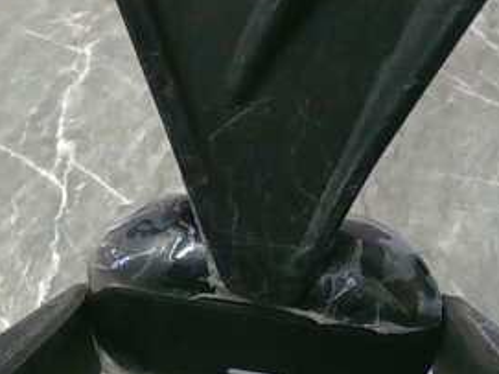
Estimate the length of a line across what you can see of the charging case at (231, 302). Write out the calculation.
Real span ≈ 6.4 cm
Endpoints: (89, 281), (442, 335)
Span in the image = √((442 - 89)² + (335 - 281)²) = 357 px
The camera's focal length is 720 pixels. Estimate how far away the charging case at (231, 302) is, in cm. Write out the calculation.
Distance from the camera = focal length · real span / span in the image = 720 · 6.4 / 357 = 12.9 cm
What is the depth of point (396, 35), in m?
0.10
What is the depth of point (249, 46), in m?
0.10
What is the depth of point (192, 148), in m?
0.11
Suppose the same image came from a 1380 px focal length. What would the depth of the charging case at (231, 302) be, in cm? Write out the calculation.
Distance from the camera = focal length · real span / span in the image = 1380 · 6.4 / 357 = 24.7 cm
